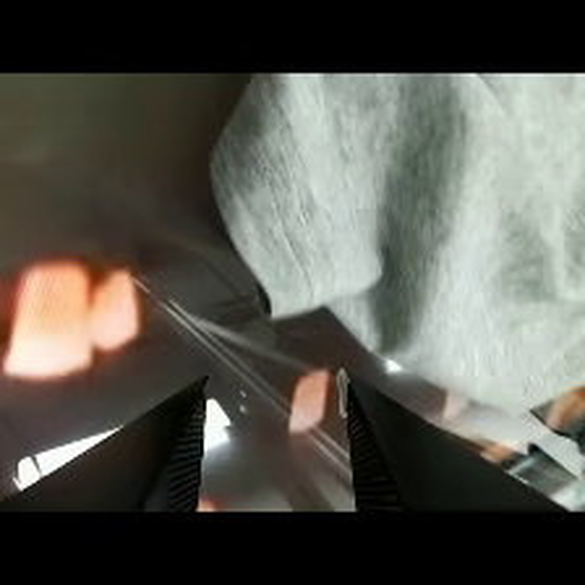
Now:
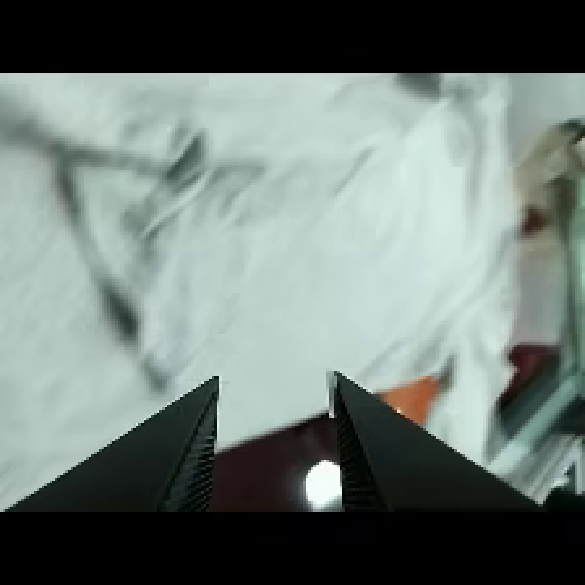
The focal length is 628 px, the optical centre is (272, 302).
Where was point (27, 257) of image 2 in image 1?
out of view
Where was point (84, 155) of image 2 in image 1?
out of view
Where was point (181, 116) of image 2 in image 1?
out of view
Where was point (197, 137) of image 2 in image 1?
out of view
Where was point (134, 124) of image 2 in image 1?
out of view
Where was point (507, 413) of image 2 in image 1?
out of view
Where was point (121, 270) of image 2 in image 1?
out of view
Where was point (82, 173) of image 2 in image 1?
out of view
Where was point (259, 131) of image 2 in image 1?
out of view
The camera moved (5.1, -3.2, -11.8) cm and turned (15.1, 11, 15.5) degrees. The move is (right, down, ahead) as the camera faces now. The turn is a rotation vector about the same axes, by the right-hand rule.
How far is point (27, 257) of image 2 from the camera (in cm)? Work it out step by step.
In image 1: out of view, so can't triangulate
Depth ≈ 29.8 cm
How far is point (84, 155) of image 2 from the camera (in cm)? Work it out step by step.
In image 1: out of view, so can't triangulate
Depth ≈ 31.7 cm
